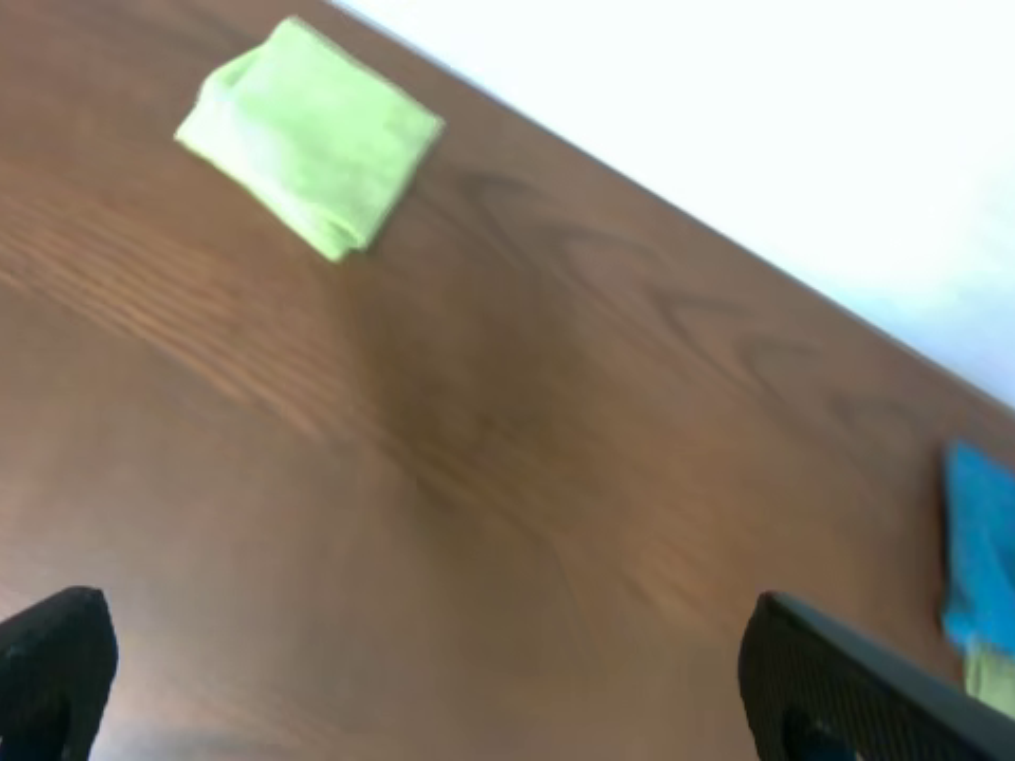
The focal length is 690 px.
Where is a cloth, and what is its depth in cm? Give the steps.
Pixel: (311, 130)
Opposite edges: (219, 69), (397, 198)
Size in pixels = sqrt((397 - 219)**2 + (198 - 69)**2) = 220 px
Actual size ~ 16.4 cm
Depth = focal length * actual size / size in pixels = 690 * 16.4 / 220 = 51.4 cm
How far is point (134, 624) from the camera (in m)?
0.413
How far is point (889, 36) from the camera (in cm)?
46.8
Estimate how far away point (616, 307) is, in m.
0.592
